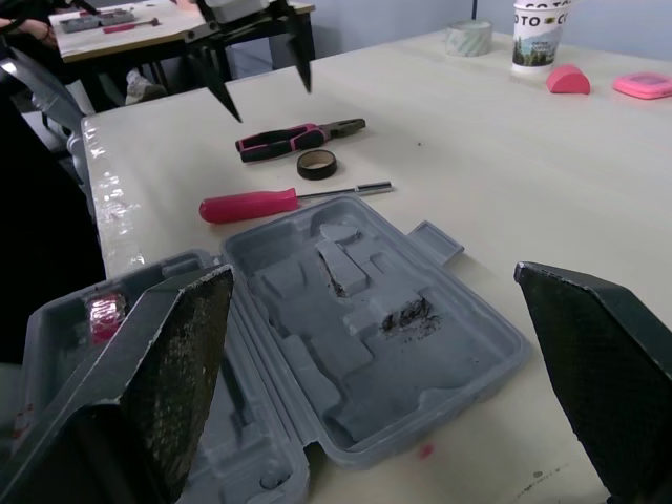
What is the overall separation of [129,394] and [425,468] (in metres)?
0.17

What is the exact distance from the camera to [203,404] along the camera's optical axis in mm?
77

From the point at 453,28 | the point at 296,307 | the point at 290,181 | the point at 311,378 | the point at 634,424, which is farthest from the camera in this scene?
the point at 453,28

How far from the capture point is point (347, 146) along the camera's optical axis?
0.48m

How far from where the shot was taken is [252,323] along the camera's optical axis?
0.26 metres

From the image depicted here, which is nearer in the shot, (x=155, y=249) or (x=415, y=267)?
(x=415, y=267)

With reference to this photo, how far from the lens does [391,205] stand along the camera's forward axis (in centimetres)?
37.1

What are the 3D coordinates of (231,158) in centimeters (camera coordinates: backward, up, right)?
(-48.6, 11.5, -12.5)

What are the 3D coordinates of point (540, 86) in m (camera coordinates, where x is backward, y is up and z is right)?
(-0.580, 0.240, 0.287)

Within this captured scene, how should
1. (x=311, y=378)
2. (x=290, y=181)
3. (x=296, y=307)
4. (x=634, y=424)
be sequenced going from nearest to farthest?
(x=634, y=424)
(x=311, y=378)
(x=296, y=307)
(x=290, y=181)

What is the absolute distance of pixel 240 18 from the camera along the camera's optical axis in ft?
1.11

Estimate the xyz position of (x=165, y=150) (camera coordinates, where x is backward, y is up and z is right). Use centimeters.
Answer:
(-52.5, 13.4, -22.1)

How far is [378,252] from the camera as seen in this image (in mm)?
313

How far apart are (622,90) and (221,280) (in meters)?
0.62

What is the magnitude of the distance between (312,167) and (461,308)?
24.5cm

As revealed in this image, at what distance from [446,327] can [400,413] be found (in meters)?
0.07

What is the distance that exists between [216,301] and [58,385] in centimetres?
21.2

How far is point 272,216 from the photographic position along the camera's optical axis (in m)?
0.37

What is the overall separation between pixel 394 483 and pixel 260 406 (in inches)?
2.95

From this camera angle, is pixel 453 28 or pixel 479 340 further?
pixel 453 28

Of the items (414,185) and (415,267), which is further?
(414,185)

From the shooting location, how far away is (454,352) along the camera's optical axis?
0.24m

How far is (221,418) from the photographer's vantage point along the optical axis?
8.40 inches
